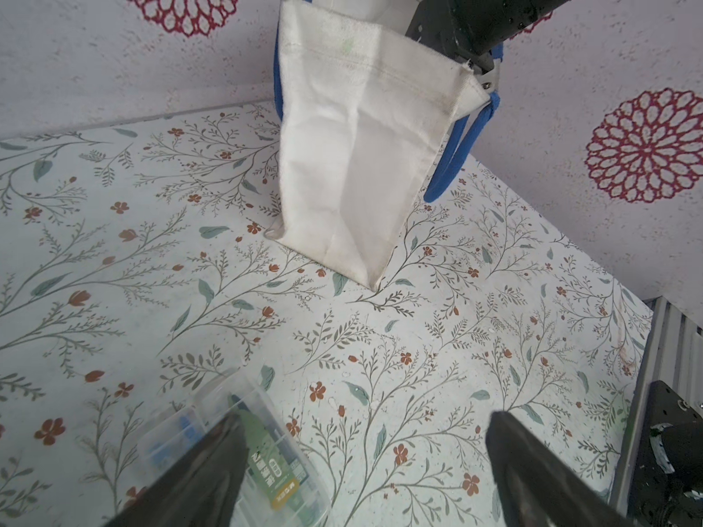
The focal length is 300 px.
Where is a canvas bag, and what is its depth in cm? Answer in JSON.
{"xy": [375, 95], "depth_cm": 22.6}
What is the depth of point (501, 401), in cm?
33.3
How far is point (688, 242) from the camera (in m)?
0.490
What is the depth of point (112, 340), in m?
0.258
